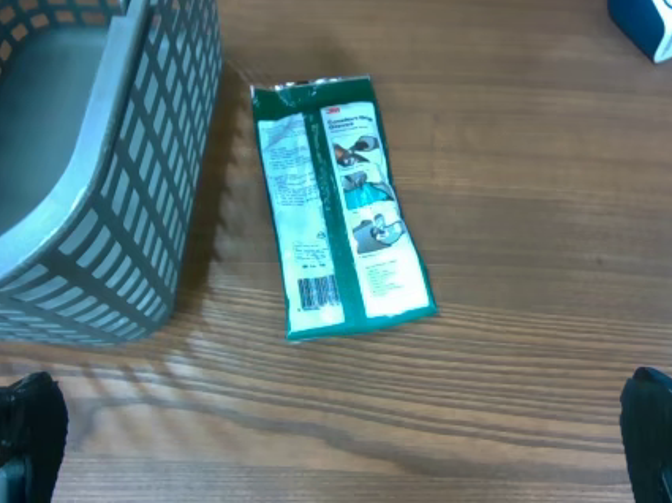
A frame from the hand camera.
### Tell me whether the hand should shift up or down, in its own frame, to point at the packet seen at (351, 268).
down

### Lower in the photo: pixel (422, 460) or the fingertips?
pixel (422, 460)

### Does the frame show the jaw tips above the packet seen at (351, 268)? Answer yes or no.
no

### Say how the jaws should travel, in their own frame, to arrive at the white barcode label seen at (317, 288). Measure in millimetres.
left: 35 millimeters; down: 193 millimeters; forward: 325 millimeters

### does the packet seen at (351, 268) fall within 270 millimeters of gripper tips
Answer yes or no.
no

